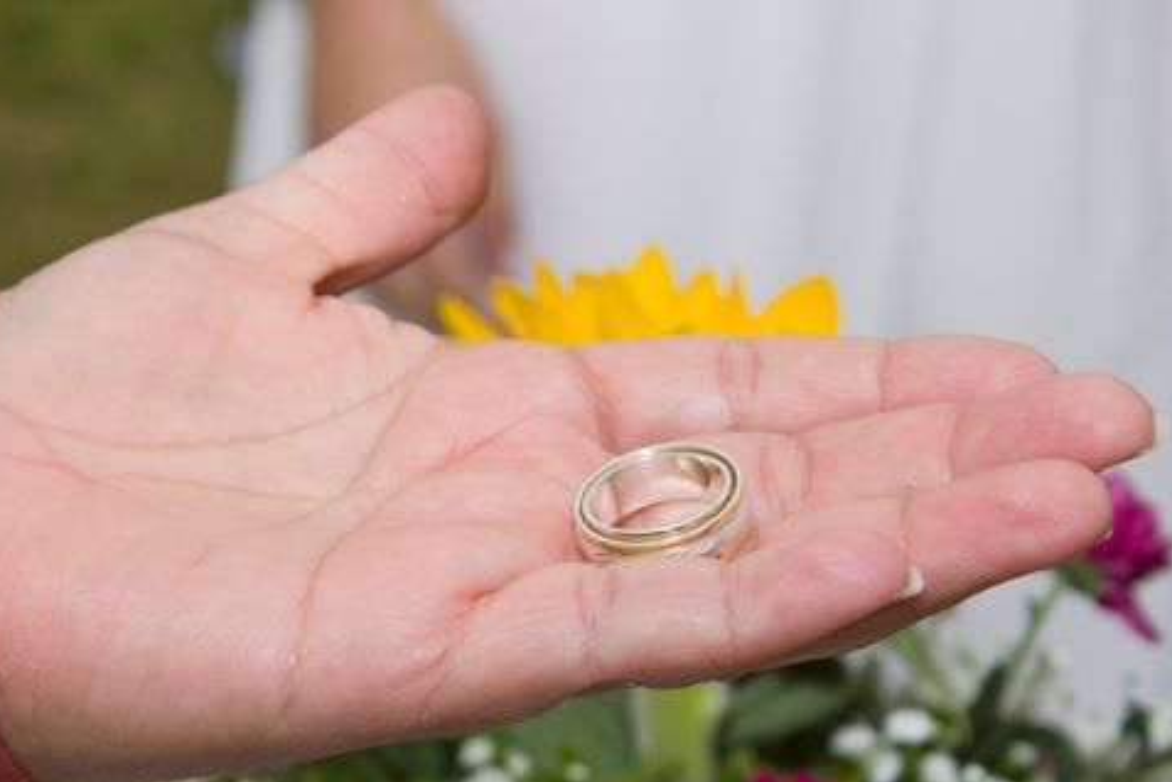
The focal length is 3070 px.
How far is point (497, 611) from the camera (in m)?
0.452
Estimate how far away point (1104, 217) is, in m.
0.701
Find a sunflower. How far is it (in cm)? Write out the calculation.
Location: (635, 306)
Opposite edges: (438, 311), (831, 301)
Size in pixels = sqrt((831 - 438)^2 + (311 - 301)^2) = 393 px
Actual size: about 6.7 cm
Distance = focal length * actual size / size in pixels = 3070 * 6.7 / 393 = 52.3 cm
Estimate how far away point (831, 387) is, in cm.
49.9
